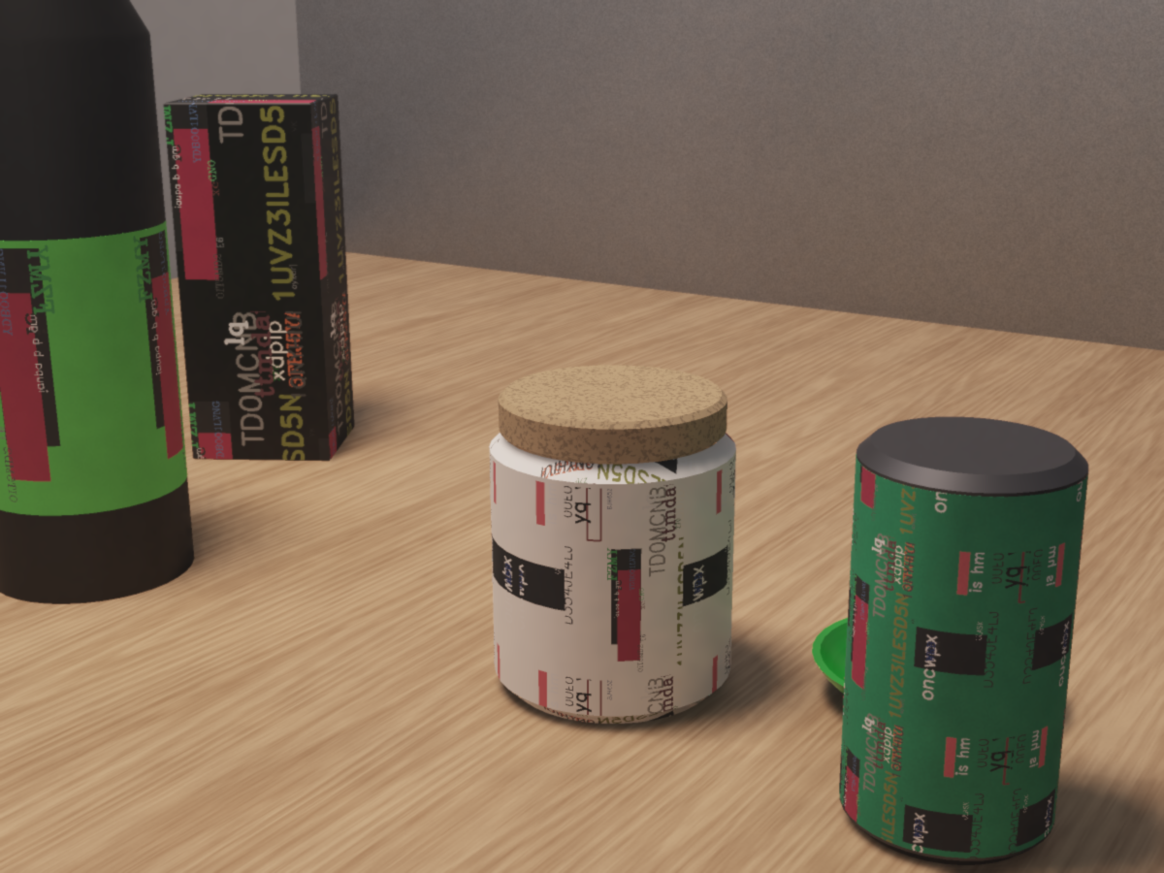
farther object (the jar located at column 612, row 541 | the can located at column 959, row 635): the jar
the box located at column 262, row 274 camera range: 31.5 inches
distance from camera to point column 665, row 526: 20.0 inches
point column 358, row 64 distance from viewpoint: 55.5 inches
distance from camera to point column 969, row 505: 16.1 inches
